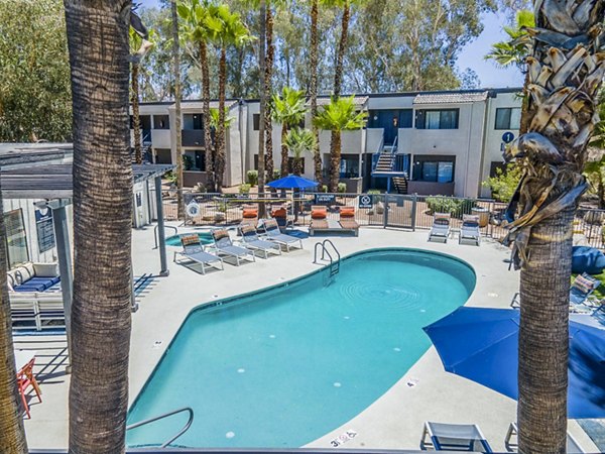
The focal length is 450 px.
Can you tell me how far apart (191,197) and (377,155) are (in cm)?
1447

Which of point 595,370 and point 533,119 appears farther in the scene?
point 595,370

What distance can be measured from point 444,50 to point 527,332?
153ft

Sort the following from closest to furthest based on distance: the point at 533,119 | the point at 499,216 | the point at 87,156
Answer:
1. the point at 87,156
2. the point at 533,119
3. the point at 499,216

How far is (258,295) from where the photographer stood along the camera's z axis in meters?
13.1

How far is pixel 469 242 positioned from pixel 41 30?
2416 centimetres

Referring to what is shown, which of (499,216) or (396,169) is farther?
(396,169)

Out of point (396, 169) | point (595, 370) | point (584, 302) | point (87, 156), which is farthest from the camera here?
point (396, 169)

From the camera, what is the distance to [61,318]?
954cm

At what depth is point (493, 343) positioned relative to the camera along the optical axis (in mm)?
6438

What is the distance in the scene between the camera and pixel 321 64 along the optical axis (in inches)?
1938

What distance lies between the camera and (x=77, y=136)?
8.84 ft

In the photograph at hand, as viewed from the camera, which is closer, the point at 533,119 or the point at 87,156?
the point at 87,156

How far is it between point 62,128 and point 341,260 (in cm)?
1929

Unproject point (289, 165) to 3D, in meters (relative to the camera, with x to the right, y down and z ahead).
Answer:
(-0.89, -4.32, 31.53)

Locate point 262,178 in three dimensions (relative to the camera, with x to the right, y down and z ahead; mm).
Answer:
(-1968, -2416, 22000)

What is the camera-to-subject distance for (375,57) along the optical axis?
46188 mm

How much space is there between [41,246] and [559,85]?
1411 cm

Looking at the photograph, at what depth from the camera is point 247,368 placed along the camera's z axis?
9.47m

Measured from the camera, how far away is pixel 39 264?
12.1 m

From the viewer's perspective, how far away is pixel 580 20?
3.06 metres

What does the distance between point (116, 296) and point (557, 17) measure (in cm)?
352

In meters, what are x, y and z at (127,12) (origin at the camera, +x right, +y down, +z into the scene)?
(-1.03, -1.27, 2.63)
